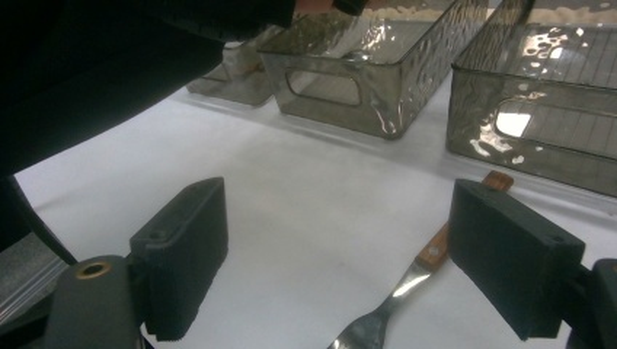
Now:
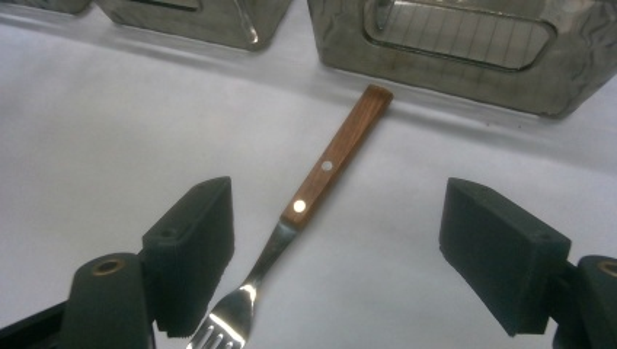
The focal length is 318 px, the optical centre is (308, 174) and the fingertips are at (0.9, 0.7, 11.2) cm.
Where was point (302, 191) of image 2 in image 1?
[434, 241]
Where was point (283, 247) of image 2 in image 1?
[415, 286]
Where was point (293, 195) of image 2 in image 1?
[423, 246]
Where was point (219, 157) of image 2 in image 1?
[357, 210]
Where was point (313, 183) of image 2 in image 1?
[445, 237]
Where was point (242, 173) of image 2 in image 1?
[377, 225]
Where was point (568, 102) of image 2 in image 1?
out of view
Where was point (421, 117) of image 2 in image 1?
[541, 201]
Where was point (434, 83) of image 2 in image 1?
[552, 173]
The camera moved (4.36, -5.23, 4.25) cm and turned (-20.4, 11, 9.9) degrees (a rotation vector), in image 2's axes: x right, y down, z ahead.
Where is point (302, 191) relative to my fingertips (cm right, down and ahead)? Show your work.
Same point in image 1: (434, 241)
Lens distortion: small
Without the rotation = (434, 241) rotated by (20.4, -11, -9.9) degrees = (367, 110)
Shift in y = 110 - 191 = -81 px
Pixels from centre = 110 - 174 = -64 px
Depth = (focal length · move down - pixels from centre · move ahead) / shift = (318 · (-5.23) - (-64) · 4.25) / (-81) = (-1663.14 - (-272)) / (-81) = -1391.14 / (-81) = 17.2 cm
Right of the camera = (x - centre x) · depth / focal length = (302 - 308) · 17.2 / 318 = -0.3 cm
Down from the camera = (y - centre y) · depth / focal length = (191 - 174) · 17.2 / 318 = 0.9 cm
From the fingertips = (right, down, depth) - fingertips = (-0.3, 0.9, 17.2) - (0.9, 0.7, 11.2) = (-1.2, 0.2, 6.0) cm
Between the fingers? no
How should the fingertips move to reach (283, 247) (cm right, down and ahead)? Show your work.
Same point in image 1: (415, 286)
Lens distortion: small
Without the rotation = (415, 286) rotated by (20.4, -11, -9.9) degrees = (353, 153)
Shift in y = 153 - 247 = -94 px
Pixels from centre = 153 - 174 = -21 px
Depth = (focal length · move down - pixels from centre · move ahead) / shift = (318 · (-5.23) - (-21) · 4.25) / (-94) = (-1663.14 - (-89.25)) / (-94) = -1573.89 / (-94) = 16.7 cm
Right of the camera = (x - centre x) · depth / focal length = (283 - 308) · 16.7 / 318 = -1.3 cm
Down from the camera = (y - centre y) · depth / focal length = (247 - 174) · 16.7 / 318 = 3.8 cm
From the fingertips = (right, down, depth) - fingertips = (-1.3, 3.8, 16.7) - (0.9, 0.7, 11.2) = (-2.2, 3.1, 5.5) cm
Between the fingers? no
